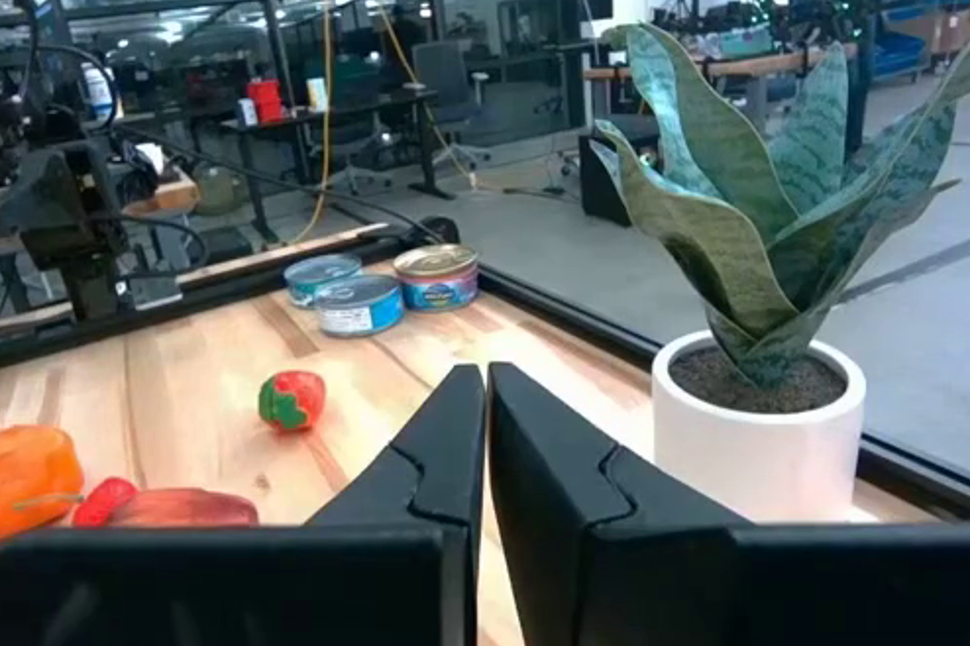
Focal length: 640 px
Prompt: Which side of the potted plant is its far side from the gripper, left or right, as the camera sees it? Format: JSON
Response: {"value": "right"}

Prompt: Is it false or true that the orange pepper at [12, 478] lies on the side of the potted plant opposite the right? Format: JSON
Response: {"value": "true"}

